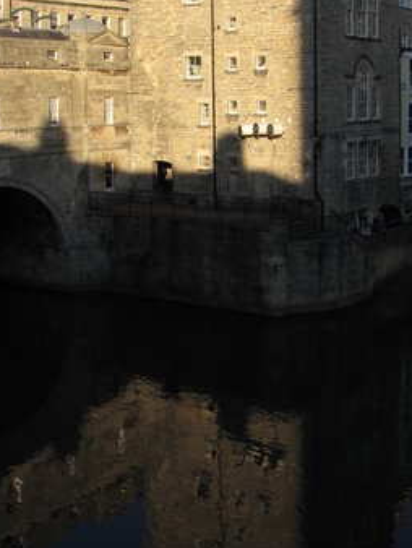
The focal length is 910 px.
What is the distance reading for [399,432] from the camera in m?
26.5

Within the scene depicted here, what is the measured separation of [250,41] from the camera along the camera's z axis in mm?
38853

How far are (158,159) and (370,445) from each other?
21.1 meters

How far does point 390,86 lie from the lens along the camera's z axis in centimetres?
4352

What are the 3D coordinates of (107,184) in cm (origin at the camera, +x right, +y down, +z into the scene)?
(-468, -430, 4338)

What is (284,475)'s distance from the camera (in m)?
24.0

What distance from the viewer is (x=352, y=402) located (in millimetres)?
28897

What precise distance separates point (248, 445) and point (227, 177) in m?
17.3

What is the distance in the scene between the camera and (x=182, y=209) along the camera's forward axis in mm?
40565

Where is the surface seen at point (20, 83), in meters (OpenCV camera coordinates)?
(-7.84, -8.03, 37.97)

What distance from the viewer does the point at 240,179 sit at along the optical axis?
40.1 metres

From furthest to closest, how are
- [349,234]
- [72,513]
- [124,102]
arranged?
[124,102] > [349,234] > [72,513]

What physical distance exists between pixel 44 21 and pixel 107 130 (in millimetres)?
18638

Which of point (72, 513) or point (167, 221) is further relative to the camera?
point (167, 221)

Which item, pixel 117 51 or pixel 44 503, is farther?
pixel 117 51

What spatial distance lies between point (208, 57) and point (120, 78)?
16.0 ft

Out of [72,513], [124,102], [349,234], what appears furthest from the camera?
[124,102]

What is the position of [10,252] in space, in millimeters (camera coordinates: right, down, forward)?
(-9253, -1059, 43435)

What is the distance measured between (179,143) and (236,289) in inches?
346

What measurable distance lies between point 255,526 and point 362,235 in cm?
1866

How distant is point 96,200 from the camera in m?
42.0

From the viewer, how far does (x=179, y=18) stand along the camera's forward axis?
135 feet

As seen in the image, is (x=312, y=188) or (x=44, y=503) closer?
(x=44, y=503)
